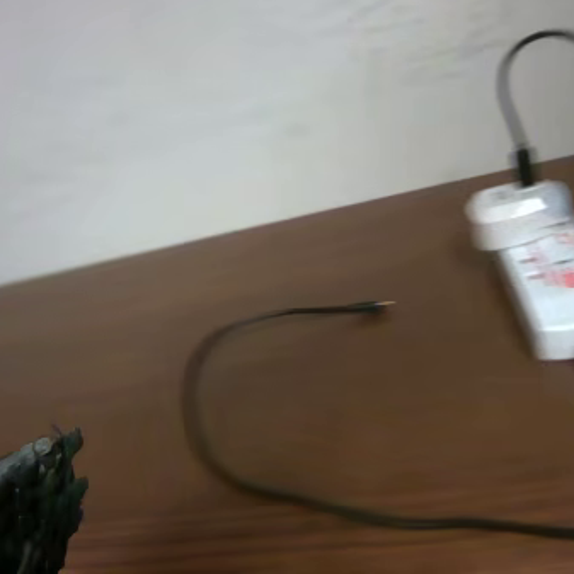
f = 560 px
How far left or right of the fingertips is the white adapter near <557, 266>? Give it in centimeters. Answer: In the left-right direction, the white adapter near <557, 266> is displaced from the claw by 14.5 cm right.
How much farther forward along the gripper's axis is the white adapter near <557, 266> than the fingertips? Give it in centimeters. Answer: Measured along the approach axis, the fingertips are short of the white adapter near <557, 266> by 27.1 cm.
